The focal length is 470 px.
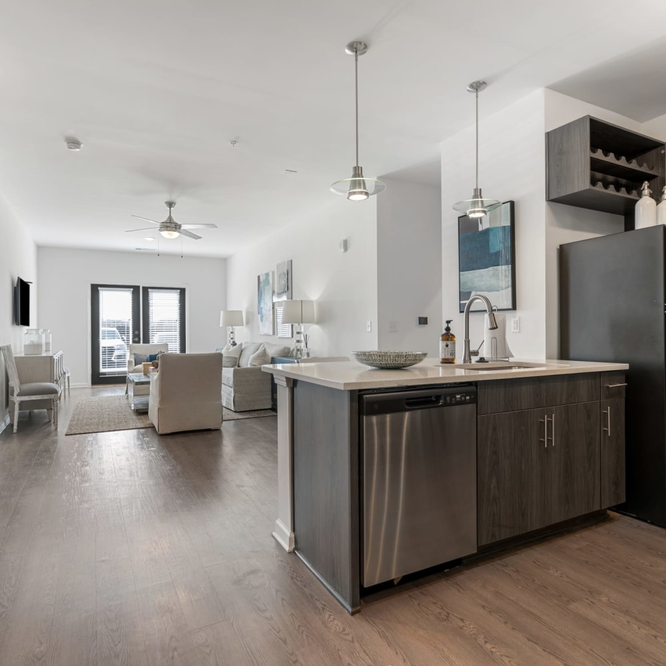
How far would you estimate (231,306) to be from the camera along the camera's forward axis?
10.5m

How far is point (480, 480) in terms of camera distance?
2176 mm

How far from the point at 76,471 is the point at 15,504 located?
0.73 m

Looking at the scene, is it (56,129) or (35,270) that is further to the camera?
(35,270)

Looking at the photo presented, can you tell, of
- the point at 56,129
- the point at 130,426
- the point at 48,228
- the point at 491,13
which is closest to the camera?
the point at 491,13

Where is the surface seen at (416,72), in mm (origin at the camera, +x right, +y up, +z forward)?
(546, 1699, 3078)

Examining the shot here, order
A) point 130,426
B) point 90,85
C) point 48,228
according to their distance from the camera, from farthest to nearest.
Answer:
1. point 48,228
2. point 130,426
3. point 90,85

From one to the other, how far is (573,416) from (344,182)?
6.01 feet

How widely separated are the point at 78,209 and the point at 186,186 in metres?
2.01

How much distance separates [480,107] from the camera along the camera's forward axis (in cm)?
357

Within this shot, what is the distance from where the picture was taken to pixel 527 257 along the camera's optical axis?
3.39 m

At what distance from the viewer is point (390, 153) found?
177 inches

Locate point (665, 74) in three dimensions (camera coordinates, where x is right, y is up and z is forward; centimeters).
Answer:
(217, 168, 307)

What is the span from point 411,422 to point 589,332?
176cm

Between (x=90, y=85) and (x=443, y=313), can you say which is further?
(x=443, y=313)

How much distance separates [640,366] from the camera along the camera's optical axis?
9.04 ft

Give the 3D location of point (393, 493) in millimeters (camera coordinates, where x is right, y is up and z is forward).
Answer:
(248, -653, 1920)

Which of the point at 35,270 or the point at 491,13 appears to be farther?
the point at 35,270

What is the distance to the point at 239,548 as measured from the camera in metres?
2.38

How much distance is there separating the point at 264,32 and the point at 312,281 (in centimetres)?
417

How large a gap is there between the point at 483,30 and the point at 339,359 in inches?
102

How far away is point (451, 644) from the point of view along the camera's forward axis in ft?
5.44

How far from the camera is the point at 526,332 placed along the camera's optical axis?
338 centimetres
